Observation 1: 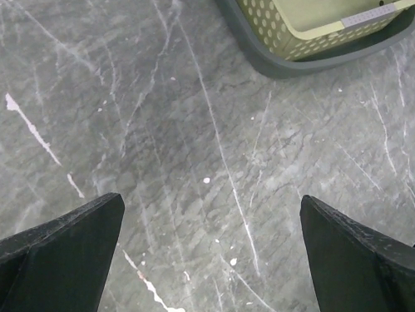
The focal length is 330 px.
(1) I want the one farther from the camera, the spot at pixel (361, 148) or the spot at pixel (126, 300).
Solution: The spot at pixel (361, 148)
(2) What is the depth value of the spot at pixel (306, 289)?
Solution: About 35.7 centimetres
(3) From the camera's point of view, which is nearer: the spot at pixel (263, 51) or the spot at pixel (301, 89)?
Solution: The spot at pixel (263, 51)
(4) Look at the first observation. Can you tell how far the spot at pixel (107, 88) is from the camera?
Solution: About 38.4 centimetres
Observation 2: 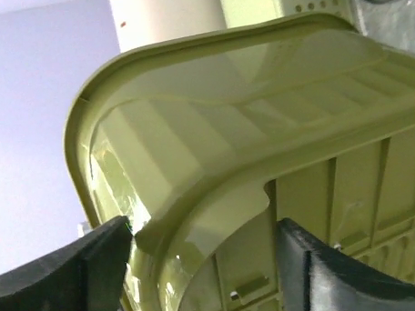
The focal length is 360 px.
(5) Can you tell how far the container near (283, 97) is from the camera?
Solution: About 19.1 centimetres
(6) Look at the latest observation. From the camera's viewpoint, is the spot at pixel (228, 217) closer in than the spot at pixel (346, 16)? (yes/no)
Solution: Yes
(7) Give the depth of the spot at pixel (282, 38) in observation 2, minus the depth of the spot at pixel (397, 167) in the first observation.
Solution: -16.7 centimetres
